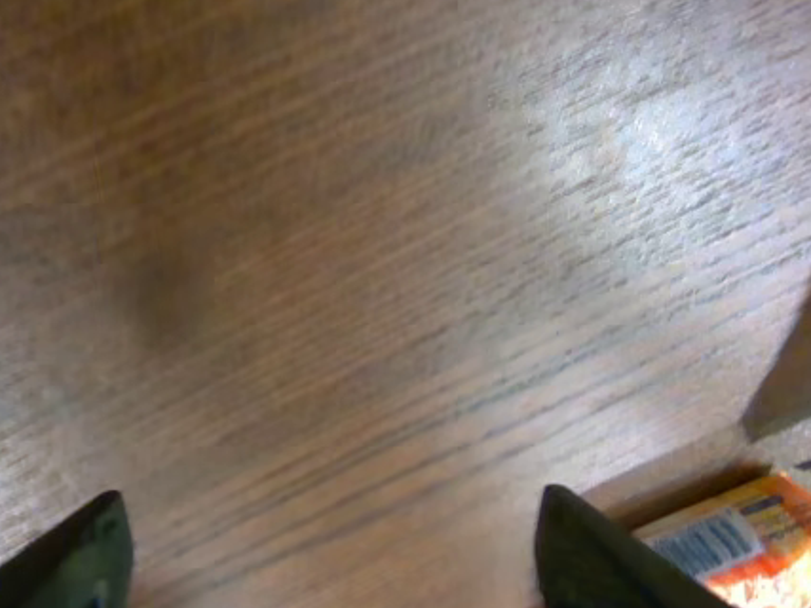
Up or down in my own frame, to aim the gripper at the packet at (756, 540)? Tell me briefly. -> It's down in the gripper's frame.
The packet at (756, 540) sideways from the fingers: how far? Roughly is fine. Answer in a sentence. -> The left-right offset of the packet at (756, 540) with respect to the end effector is 12 cm to the right.
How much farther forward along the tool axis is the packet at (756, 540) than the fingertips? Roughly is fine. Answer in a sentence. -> Moving straight along its axis, the tool tip reaches the level of the packet at (756, 540) after 6 cm.
